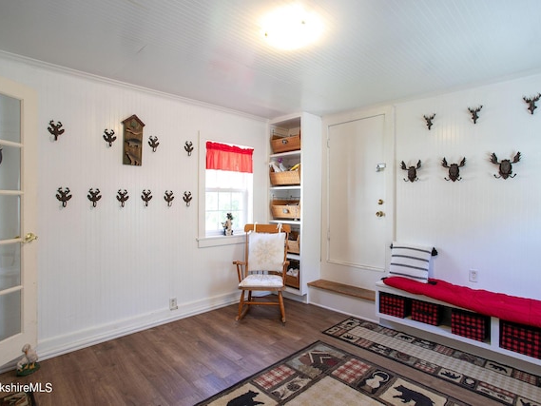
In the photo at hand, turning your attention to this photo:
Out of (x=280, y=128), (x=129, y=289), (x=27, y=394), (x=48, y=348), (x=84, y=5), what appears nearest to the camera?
(x=84, y=5)

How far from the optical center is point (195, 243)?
136 inches

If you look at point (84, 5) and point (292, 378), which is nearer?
point (84, 5)

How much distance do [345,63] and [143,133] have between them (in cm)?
204

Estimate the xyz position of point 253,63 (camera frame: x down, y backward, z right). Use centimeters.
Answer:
(-112, -240, -13)

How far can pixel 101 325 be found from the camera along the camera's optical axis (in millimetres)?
2794

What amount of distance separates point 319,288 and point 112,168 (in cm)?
259

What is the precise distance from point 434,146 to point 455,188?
478 mm

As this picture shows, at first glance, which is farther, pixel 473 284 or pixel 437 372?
pixel 473 284

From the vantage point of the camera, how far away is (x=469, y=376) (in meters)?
2.12

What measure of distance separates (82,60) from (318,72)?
1.91 metres

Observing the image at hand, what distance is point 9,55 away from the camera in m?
2.36

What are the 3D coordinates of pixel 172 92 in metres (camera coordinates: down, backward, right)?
(-1.15, -3.17, -1.02)

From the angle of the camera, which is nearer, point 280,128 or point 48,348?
point 48,348

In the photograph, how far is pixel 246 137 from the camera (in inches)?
155

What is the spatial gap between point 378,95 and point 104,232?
9.91ft

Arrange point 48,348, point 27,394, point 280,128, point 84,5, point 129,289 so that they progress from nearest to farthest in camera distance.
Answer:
1. point 84,5
2. point 27,394
3. point 48,348
4. point 129,289
5. point 280,128

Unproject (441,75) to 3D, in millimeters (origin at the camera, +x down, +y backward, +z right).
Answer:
(-1117, -2544, 1503)

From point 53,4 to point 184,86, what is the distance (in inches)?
50.0

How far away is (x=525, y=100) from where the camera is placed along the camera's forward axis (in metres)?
2.44

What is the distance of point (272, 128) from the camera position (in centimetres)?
419

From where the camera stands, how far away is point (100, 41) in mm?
2141

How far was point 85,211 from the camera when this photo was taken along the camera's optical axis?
8.94 feet
